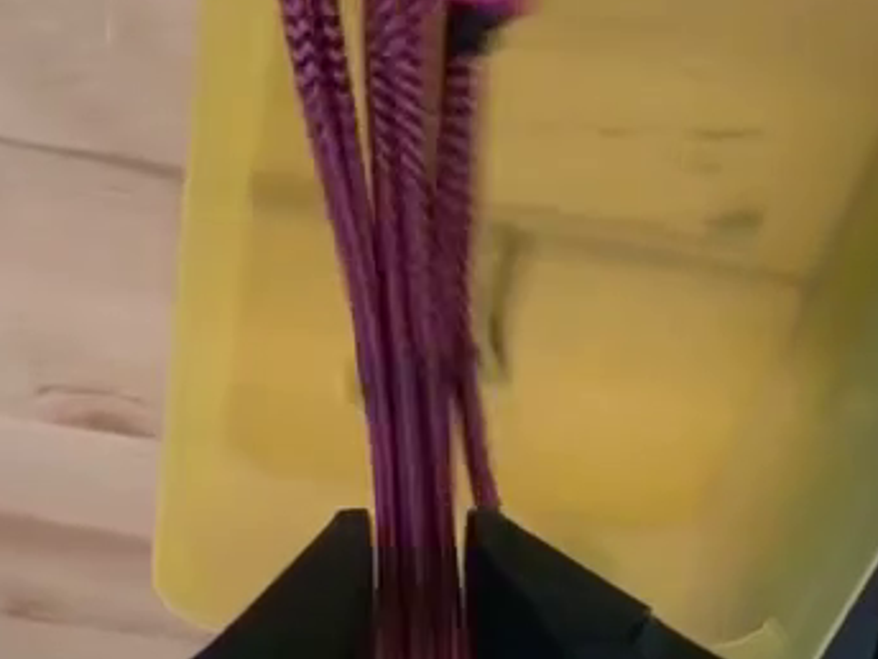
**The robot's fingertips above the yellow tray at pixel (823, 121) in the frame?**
No.

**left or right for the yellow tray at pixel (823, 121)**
right

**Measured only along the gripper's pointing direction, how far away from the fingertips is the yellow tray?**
It's 14.0 centimetres.

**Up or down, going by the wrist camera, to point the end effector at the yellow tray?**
Head up to aim at the yellow tray.

